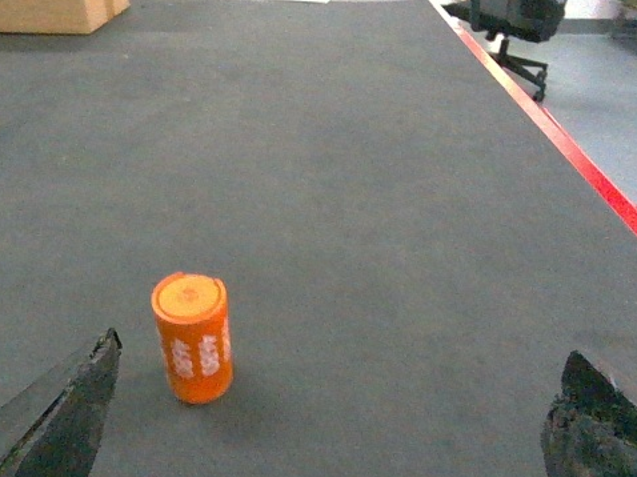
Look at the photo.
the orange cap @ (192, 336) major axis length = 3.5 inches
